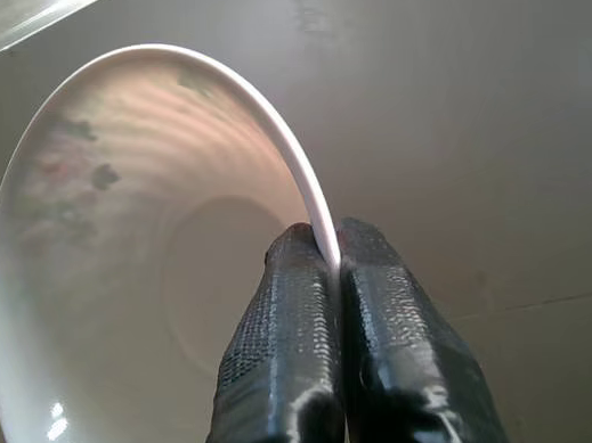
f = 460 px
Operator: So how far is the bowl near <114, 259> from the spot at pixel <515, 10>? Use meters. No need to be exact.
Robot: about 0.20 m
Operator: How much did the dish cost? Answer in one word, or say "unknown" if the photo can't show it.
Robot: Unknown
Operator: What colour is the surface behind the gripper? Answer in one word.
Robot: Grey
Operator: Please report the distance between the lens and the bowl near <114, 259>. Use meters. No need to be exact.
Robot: about 0.17 m
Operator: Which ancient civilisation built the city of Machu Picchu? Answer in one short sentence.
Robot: The Inca built Machu Picchu.
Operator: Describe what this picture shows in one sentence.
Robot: A gripper with two dark, textured fingers pinches the rim of a pale round dish with a faint floral pattern, over a plain grey surface.
